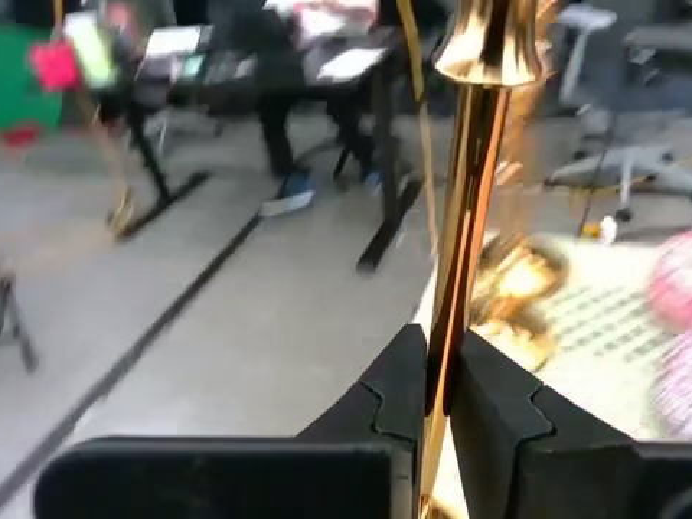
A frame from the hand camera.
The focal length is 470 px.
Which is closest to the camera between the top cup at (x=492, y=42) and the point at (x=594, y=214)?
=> The top cup at (x=492, y=42).
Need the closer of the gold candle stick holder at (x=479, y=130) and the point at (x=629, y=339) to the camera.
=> The gold candle stick holder at (x=479, y=130).
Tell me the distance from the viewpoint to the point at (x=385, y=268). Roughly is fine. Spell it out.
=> One hundred ninety-four centimetres.
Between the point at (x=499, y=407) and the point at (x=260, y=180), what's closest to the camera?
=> The point at (x=499, y=407).
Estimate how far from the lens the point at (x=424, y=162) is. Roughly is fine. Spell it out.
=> Two hundred sixty-five centimetres.
